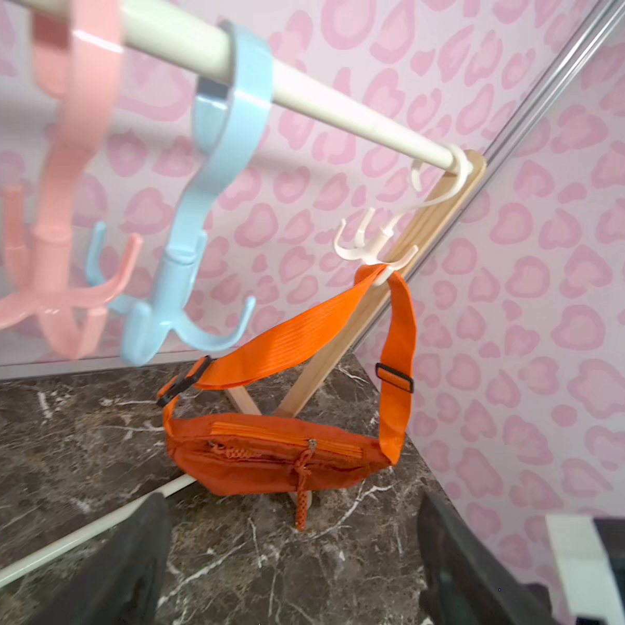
Q1. If the camera faces along -z, as in OpenGL, which would have the smaller z coordinate, the orange strap at (x=280, y=348) or the blue hook at (x=232, y=109)?
A1. the orange strap

Q2. Suppose you skip the orange strap at (x=280, y=348) except when it is farther from the camera than the blue hook at (x=232, y=109). Do you skip the orange strap at (x=280, y=348)?
A2. no

